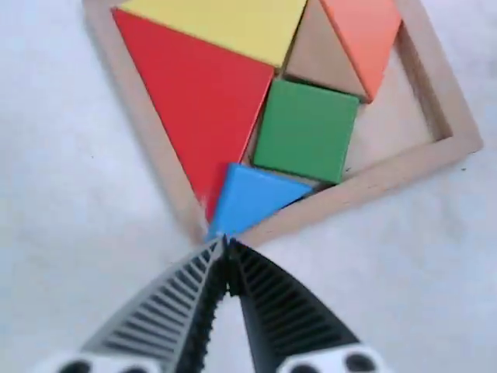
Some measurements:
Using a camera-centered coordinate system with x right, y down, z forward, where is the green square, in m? 0.022, -0.023, 0.138
